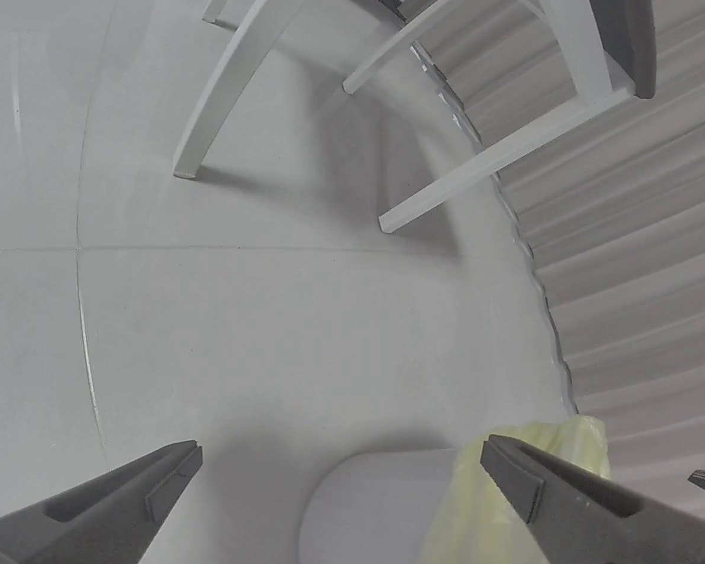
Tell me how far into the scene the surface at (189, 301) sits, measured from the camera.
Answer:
about 26.5 cm
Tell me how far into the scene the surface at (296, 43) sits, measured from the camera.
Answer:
about 58.3 cm
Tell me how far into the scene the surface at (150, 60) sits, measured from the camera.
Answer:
about 30.8 cm
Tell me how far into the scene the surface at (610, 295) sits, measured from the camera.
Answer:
about 105.8 cm
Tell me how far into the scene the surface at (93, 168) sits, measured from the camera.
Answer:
about 22.9 cm
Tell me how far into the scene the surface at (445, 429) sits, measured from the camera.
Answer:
about 46.6 cm
